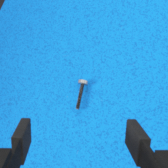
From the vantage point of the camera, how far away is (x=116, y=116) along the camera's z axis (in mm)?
283

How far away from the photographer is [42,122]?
0.304 m

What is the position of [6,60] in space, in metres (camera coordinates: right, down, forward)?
(-0.137, -0.041, 0.350)

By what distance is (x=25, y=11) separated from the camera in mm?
372

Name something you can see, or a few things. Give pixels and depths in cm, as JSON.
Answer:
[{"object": "bolt", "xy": [81, 92], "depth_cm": 29.5}]

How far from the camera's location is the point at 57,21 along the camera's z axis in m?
0.349

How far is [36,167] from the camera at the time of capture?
28.6 centimetres

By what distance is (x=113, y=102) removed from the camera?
0.950 feet

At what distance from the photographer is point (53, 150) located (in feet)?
0.946

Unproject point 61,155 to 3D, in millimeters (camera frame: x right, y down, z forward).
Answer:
(-31, 100, 284)

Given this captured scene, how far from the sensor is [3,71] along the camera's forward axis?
1.134ft
